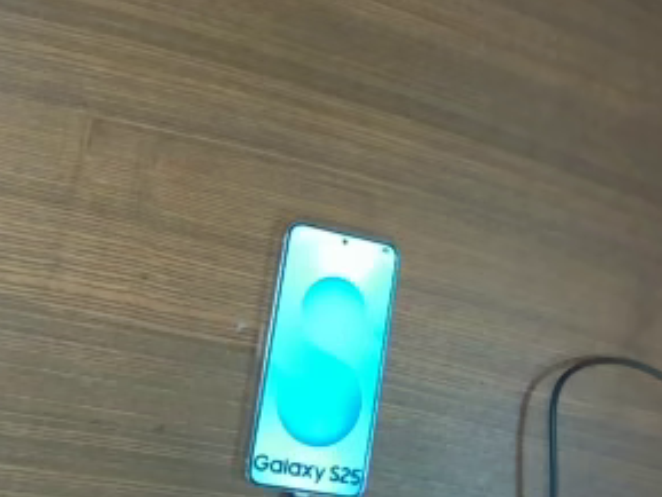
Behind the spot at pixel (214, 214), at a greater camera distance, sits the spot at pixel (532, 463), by eight centimetres.
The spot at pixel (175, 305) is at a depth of thirty-nine centimetres.
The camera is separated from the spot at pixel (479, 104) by fifty centimetres.
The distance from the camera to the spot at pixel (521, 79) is fifty-one centimetres.
